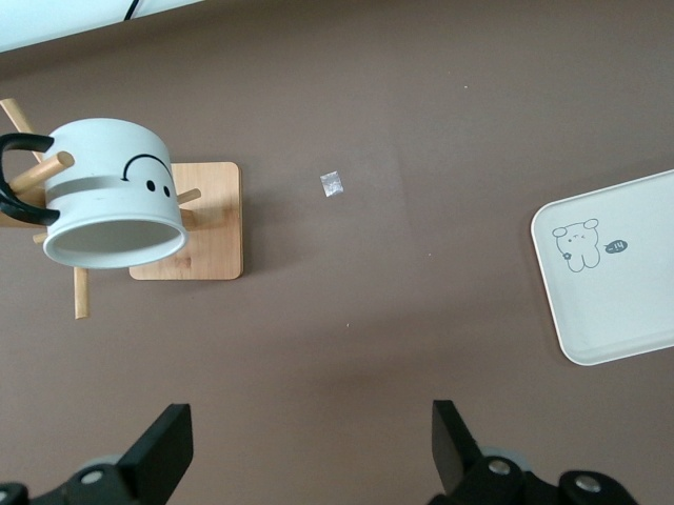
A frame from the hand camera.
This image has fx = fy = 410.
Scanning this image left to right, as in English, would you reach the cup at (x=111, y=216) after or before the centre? before
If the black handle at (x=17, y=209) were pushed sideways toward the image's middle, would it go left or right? right
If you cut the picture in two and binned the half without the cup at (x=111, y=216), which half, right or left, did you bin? right
